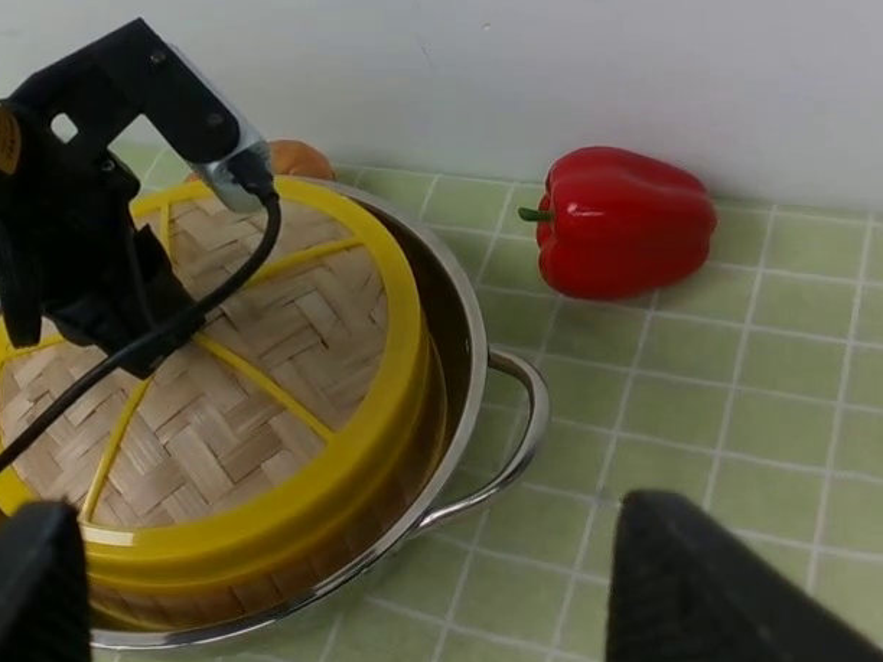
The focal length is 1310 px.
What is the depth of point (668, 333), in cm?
67.1
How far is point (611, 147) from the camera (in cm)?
70.3
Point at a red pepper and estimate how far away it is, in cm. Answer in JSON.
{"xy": [626, 208], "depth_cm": 65.4}
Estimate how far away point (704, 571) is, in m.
0.098
